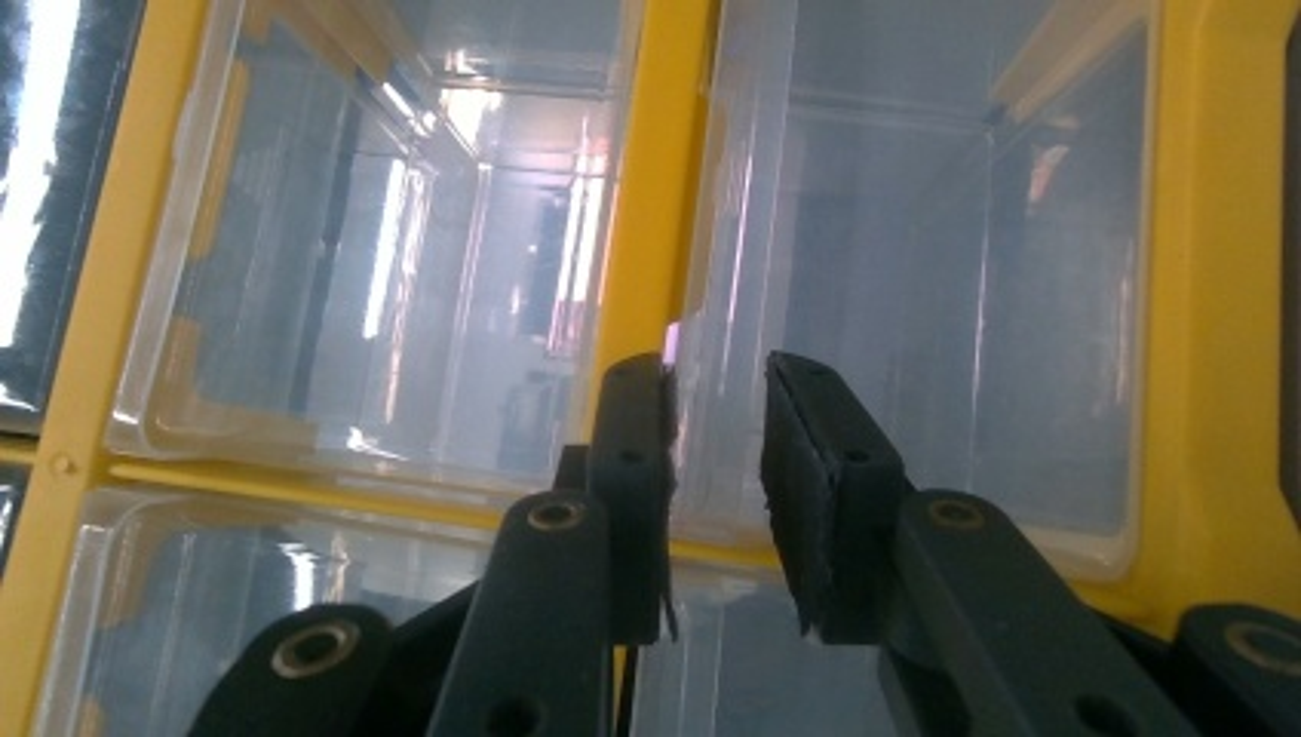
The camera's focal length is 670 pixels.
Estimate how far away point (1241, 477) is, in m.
0.08
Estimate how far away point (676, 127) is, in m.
0.10
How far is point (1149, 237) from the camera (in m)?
0.09
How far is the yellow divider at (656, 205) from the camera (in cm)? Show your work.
Physical size ≈ 1.1 cm
Endpoints: (615, 201), (691, 210)
Apparent size = √((691 - 615)² + (210 - 201)²) = 77 px
Distance from the camera = focal length · physical size / apparent size = 670 · 1.1 / 77 = 9.6 cm
